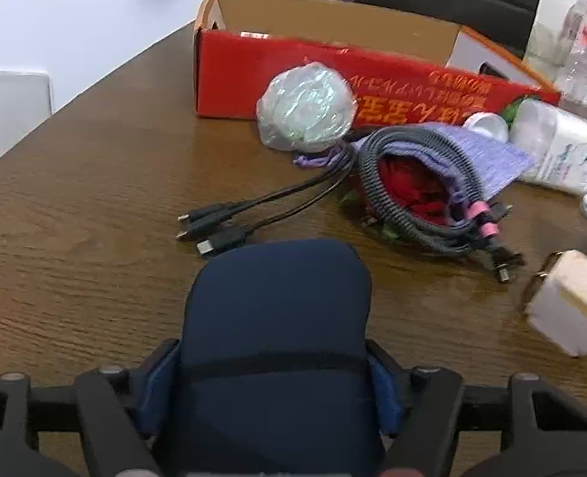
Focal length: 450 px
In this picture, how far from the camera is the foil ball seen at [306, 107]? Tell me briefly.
Around 11.0 inches.
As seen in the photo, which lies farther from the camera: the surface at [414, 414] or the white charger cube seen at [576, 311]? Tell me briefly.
The white charger cube seen at [576, 311], I'd say.
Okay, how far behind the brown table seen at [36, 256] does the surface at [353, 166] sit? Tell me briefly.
Depth difference is 2.8 inches.
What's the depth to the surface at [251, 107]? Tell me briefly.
It's roughly 13.5 inches from the lens.
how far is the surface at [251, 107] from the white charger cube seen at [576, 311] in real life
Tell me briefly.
About 10.5 inches.
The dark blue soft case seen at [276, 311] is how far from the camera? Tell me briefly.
It's roughly 4.9 inches from the lens.
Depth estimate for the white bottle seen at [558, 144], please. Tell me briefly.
Looks like 12.3 inches.
